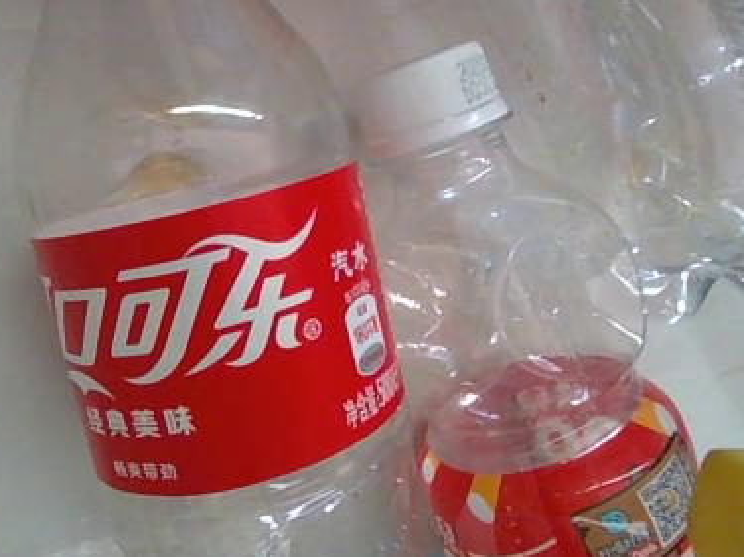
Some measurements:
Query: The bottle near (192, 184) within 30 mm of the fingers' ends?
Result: no
